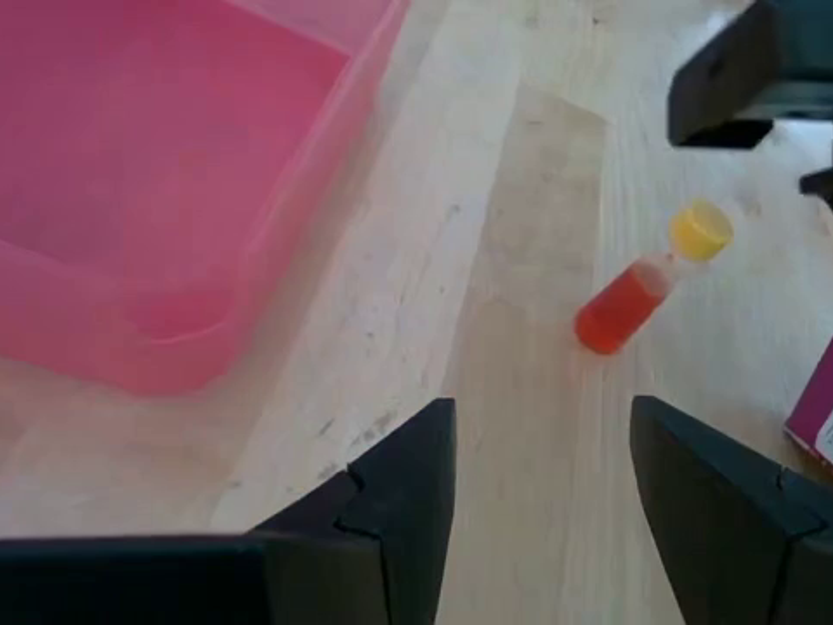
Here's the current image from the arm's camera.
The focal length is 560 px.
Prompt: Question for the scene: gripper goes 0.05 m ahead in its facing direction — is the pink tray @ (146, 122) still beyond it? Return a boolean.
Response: true

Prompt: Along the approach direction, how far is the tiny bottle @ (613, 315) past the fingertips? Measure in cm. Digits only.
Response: 8.6

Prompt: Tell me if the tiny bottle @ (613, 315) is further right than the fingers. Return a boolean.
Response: true

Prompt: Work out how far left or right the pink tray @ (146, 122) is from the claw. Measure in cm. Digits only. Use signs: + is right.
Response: -12.5

